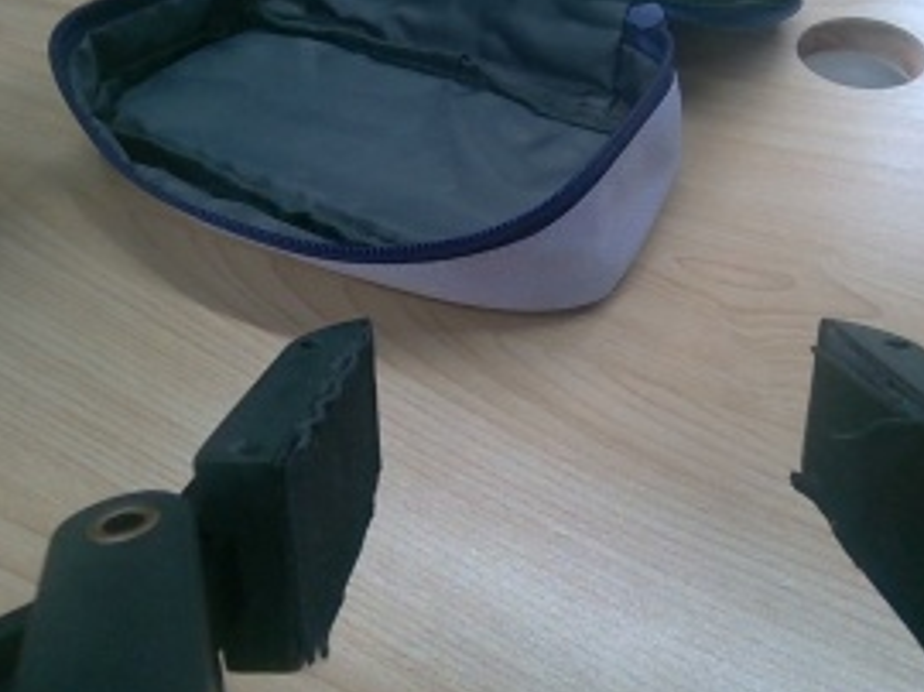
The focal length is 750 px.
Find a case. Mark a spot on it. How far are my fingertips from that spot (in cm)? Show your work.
Where the fingertips would meet: pixel (587, 371), depth ≈ 11.2 cm
Case: pixel (391, 97), depth ≈ 28.7 cm
Ahead = object depth − fingertip depth = 28.7 − 11.2 = 17.5 cm
Right of the fingertips ≈ -6.2 cm
Down from the fingertips ≈ -9.5 cm
Distance = √(ahead² + right² + down²) = √(17.5² + (-6.2)² + (-9.5)²) = 20.9 cm
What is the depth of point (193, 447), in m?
0.20
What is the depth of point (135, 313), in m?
0.24
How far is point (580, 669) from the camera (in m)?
0.17
